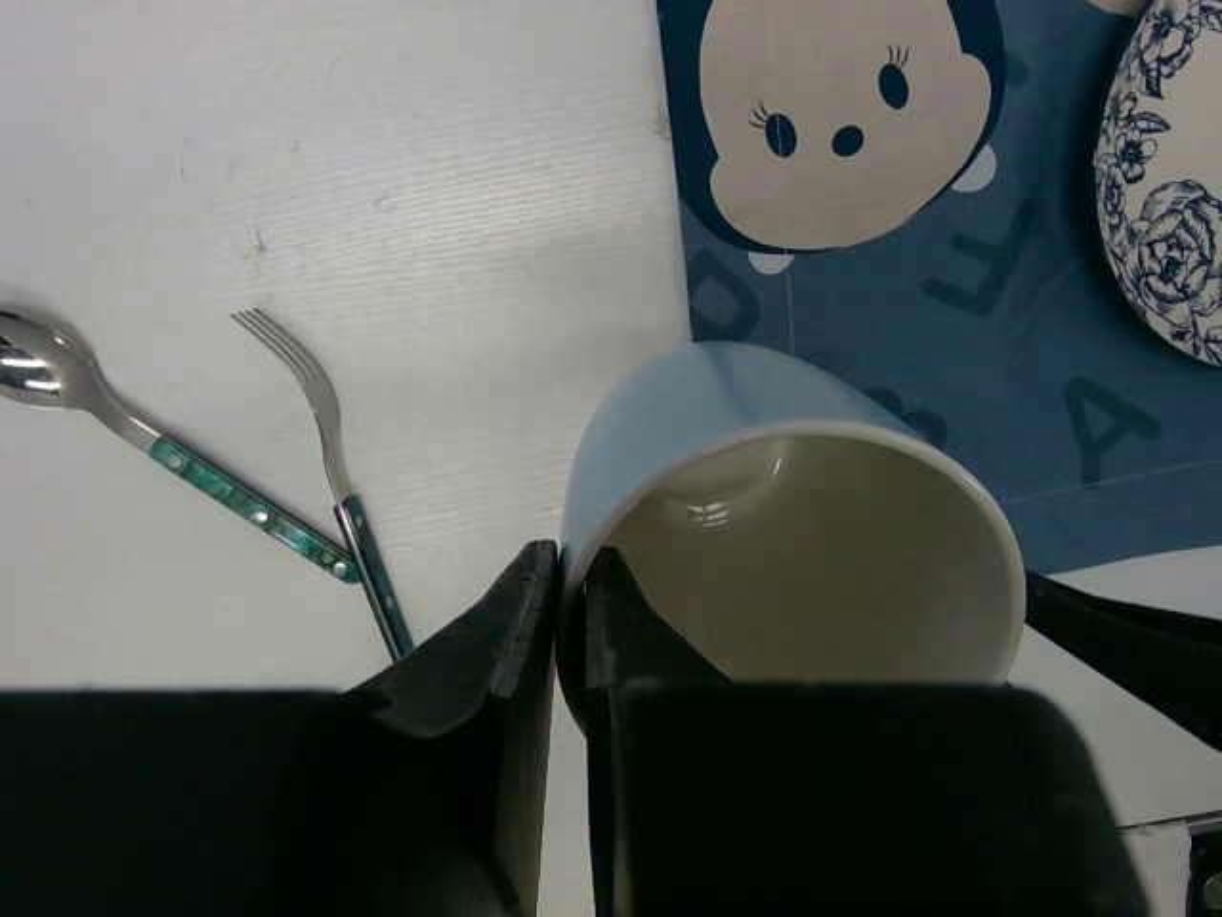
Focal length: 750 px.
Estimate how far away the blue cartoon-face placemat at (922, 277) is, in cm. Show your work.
Physical size ≈ 20.3 cm
Edge pixels: (691, 303), (1105, 258)
Apparent size = √((1105 − 691)² + (303 − 258)²) = 416 px
Depth = focal length × physical size / apparent size = 750 × 20.3 / 416 = 36.6 cm
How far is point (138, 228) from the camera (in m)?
0.330
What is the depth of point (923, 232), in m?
0.349
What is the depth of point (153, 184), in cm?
32.6
